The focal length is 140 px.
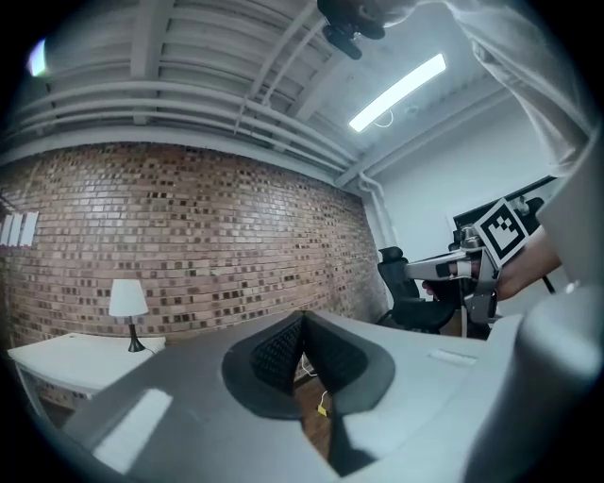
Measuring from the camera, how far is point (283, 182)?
1606 millimetres

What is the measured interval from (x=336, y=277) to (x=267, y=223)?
3.333 ft

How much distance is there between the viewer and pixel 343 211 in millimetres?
2179

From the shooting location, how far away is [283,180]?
161.5 centimetres

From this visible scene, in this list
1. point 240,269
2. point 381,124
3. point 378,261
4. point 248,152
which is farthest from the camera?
point 378,261

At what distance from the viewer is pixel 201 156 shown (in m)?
1.08

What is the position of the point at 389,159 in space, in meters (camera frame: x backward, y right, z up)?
(-1.787, 1.321, 1.203)

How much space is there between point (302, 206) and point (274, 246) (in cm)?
65.3

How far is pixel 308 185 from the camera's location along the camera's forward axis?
6.089 ft

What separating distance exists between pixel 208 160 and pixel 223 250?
2.952 feet

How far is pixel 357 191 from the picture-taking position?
107.63 inches

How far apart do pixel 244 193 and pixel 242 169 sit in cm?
30.6

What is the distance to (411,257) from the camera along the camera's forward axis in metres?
1.94

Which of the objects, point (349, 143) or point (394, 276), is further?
point (349, 143)

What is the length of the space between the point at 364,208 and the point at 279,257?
220.3cm

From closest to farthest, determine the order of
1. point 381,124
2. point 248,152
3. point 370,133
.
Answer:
point 248,152, point 381,124, point 370,133

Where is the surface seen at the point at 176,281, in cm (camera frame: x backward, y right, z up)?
(-74.4, -84.2, -28.5)

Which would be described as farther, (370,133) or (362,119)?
(370,133)

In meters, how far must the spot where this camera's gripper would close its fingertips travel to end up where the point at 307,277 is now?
1.33

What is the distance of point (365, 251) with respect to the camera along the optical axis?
223.3 cm

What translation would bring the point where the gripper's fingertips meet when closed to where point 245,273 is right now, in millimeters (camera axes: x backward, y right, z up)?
(-948, -450, -215)

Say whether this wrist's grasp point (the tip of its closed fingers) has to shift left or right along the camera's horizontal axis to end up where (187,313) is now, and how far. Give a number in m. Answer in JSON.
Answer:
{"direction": "left", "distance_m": 0.767}

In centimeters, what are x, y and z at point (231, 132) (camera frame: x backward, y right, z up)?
(-133.7, -82.7, 125.8)

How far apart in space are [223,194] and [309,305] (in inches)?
51.10

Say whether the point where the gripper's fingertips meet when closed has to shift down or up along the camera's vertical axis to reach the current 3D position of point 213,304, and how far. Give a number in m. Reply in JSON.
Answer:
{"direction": "down", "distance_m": 0.404}

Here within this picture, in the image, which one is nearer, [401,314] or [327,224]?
[401,314]

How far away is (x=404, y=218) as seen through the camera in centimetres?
203.4
